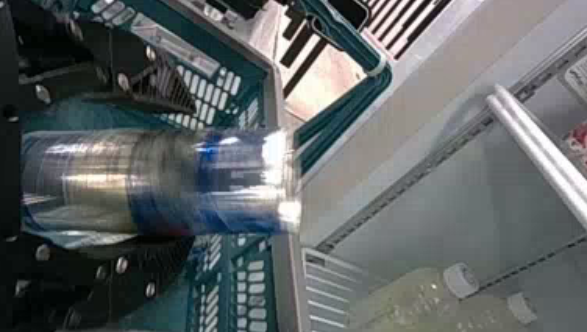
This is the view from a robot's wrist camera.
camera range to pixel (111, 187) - 5.6 in
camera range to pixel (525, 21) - 10.0 in
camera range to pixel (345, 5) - 12.9 in
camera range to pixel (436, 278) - 13.2 in
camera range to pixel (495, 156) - 13.3 in
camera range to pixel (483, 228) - 16.3 in
